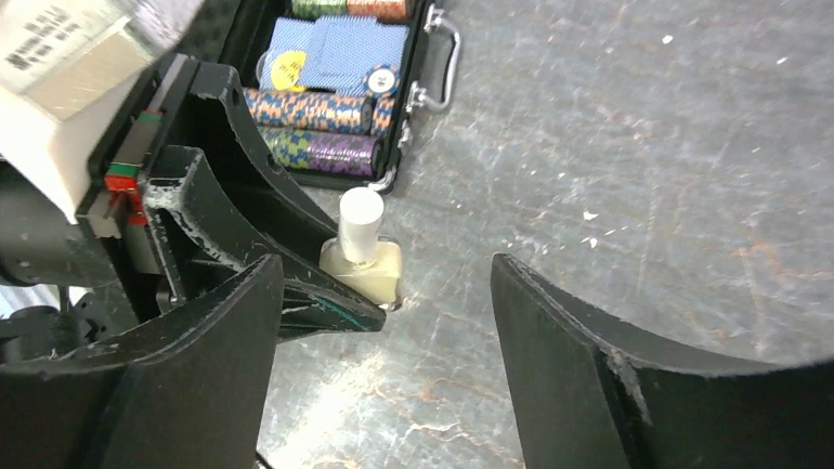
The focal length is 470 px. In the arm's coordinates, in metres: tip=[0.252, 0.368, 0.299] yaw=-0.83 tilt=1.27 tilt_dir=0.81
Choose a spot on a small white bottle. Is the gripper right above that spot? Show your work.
Small white bottle: at (362, 257)
Going straight down, the gripper lands at: (461, 345)
Error right in the picture ≈ -0.018 m
Error up in the picture ≈ 0.011 m
Picture right, in the arm's axes = (cos(yaw), sin(yaw)) = (cos(-0.83), sin(-0.83)) = (0.675, -0.738)
Picture up, in the arm's axes = (-sin(yaw), cos(yaw)) = (0.738, 0.675)
Move = error right * picture right + error up * picture up = -0.018 * (0.675, -0.738) + 0.011 * (0.738, 0.675) = (-0.004, 0.021) m
New position = tip + move = (0.252, 0.368) + (-0.004, 0.021) = (0.248, 0.389) m
Distance to move = sqrt((-0.004)^2 + 0.021^2) = 0.021 m
Lined up (within 0.02 m)? 0.021 >= 0.02, so no
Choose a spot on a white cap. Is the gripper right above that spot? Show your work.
White cap: at (362, 200)
Going straight down, the gripper lands at: (461, 345)
Error right in the picture ≈ -0.012 m
Error up in the picture ≈ 0.026 m
Picture right, in the arm's axes = (cos(yaw), sin(yaw)) = (cos(-0.83), sin(-0.83)) = (0.675, -0.738)
Picture up, in the arm's axes = (-sin(yaw), cos(yaw)) = (0.738, 0.675)
Move = error right * picture right + error up * picture up = -0.012 * (0.675, -0.738) + 0.026 * (0.738, 0.675) = (0.011, 0.026) m
New position = tip + move = (0.252, 0.368) + (0.011, 0.026) = (0.263, 0.394) m
Distance to move = sqrt(0.011^2 + 0.026^2) = 0.028 m
Lined up (within 0.02 m)? 0.028 >= 0.02, so no
